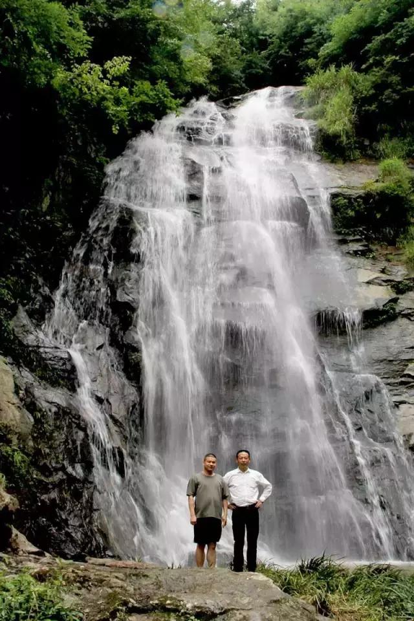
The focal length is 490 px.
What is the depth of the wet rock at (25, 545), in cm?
417.6
